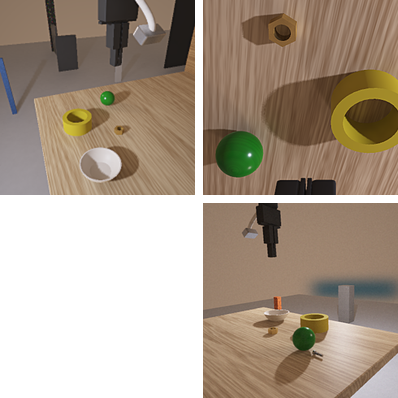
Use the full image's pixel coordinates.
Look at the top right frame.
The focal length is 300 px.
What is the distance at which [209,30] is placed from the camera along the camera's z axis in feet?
1.289

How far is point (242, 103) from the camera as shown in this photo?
45.0 cm

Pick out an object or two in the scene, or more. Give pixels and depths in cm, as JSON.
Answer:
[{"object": "nut", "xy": [279, 37], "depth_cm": 37.9}, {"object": "ball", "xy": [239, 154], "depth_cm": 42.6}]

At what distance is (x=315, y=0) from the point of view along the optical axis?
359mm

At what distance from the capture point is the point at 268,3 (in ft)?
1.202

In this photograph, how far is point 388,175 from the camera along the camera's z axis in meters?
0.509

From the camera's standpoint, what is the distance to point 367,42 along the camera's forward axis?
38.1 cm

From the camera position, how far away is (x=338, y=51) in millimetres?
392

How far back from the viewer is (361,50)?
0.388 metres
